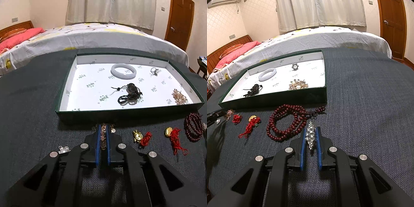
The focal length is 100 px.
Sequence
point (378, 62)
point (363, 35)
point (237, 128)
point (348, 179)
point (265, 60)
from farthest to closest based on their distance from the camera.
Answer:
1. point (265, 60)
2. point (363, 35)
3. point (378, 62)
4. point (237, 128)
5. point (348, 179)

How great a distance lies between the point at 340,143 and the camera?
11.7 centimetres

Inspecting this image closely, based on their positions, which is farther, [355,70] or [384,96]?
[355,70]

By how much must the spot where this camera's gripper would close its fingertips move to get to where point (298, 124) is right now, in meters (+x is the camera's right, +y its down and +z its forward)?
(-0.019, -0.012, 0.009)

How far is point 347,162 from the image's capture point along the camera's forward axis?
0.059 m

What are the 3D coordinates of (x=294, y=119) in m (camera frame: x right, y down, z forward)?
(-0.025, 0.026, 0.154)

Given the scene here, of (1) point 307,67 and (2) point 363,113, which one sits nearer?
(2) point 363,113

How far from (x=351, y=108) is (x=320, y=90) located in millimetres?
60

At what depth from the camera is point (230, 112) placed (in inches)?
8.19

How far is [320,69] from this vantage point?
261 mm

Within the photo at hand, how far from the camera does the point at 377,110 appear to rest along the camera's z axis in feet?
0.449

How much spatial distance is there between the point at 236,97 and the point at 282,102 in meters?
0.218

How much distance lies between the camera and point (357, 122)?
0.433 ft

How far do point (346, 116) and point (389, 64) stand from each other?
0.288m

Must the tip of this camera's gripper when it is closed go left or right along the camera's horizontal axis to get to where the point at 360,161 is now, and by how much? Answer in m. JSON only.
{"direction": "right", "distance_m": 0.036}

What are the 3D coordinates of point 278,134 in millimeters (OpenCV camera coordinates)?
(-51, 49, 143)

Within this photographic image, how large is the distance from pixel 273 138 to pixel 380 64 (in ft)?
1.169

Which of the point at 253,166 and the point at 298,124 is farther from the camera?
the point at 298,124

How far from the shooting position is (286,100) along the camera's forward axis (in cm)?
17.2

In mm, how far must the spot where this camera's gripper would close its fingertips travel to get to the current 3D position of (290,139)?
33

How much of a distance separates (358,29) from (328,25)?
600mm

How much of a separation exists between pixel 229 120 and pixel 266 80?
16.5 cm

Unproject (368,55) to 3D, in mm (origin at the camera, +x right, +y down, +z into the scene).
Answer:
(243, -204, 321)

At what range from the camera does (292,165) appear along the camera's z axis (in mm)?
61

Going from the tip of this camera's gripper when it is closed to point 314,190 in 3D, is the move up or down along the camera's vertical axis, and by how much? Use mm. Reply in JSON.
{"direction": "down", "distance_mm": 60}

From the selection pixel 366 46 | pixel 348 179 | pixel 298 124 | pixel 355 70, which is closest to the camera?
pixel 348 179

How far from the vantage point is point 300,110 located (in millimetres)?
158
